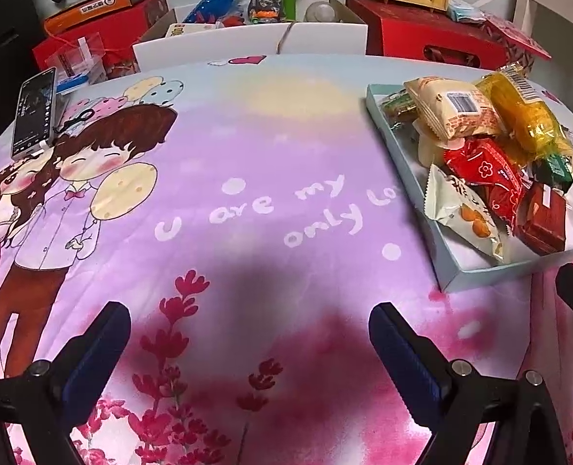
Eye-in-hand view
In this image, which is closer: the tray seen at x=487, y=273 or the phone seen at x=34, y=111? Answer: The tray is nearer.
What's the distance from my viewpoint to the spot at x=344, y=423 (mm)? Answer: 138 millimeters from the camera.
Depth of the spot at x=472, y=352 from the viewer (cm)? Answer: It's about 15.6 centimeters away.
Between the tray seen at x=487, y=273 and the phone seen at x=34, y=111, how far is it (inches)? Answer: Best guess: 21.6 inches.
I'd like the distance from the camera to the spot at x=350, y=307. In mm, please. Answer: Depth: 178 millimeters.
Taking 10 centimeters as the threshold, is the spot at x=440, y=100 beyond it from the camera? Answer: yes
